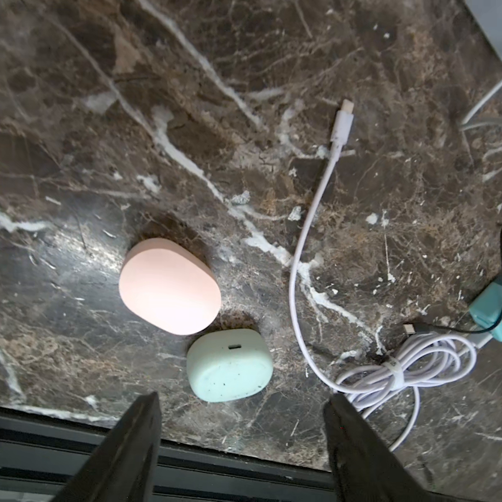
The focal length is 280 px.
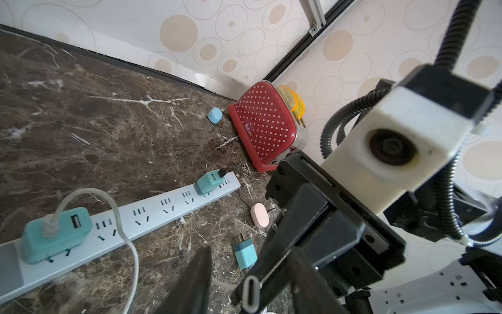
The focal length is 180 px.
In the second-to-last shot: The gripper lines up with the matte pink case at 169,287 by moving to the left.
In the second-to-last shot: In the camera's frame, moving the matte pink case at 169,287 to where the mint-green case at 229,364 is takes 31 mm right, 49 mm down and 26 mm forward.
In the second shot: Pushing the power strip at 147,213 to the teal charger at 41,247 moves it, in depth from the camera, closer
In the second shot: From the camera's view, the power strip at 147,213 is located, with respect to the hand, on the left.
